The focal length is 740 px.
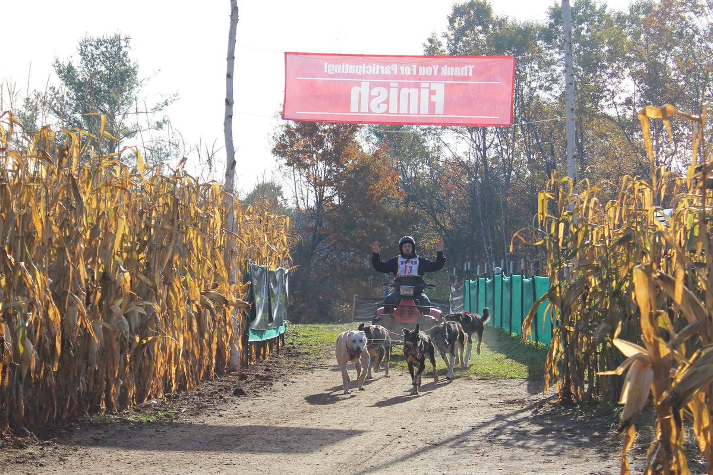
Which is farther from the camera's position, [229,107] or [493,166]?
[493,166]

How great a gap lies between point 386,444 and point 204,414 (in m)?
2.75

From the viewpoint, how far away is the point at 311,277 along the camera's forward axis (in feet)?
132

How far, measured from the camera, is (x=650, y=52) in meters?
36.9

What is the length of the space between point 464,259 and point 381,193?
13.0 m

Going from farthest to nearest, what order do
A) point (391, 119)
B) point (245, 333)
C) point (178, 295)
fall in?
1. point (391, 119)
2. point (245, 333)
3. point (178, 295)

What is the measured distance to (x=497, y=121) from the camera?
15.4 metres

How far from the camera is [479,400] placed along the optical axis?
385 inches

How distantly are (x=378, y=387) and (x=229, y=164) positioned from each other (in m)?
4.55

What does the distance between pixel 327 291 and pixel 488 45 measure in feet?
62.8

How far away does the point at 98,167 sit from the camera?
7602 mm

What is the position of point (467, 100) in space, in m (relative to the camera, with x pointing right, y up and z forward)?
(2.32, 2.86, 15.47)

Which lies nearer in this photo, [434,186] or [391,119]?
[391,119]

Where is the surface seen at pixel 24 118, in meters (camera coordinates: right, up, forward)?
(-3.43, 1.23, 7.63)

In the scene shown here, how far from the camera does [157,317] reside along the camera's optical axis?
8.28 metres

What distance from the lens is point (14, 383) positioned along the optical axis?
21.5 ft

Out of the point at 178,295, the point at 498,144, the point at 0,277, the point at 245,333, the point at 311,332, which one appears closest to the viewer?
the point at 0,277

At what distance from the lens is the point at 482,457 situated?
21.0 feet

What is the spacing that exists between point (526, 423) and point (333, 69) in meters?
9.66

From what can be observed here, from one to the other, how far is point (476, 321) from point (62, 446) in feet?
32.2

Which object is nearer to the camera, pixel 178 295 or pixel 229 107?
pixel 178 295

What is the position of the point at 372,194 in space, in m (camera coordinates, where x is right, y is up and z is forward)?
(0.85, 2.31, 39.88)

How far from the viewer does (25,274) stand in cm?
631
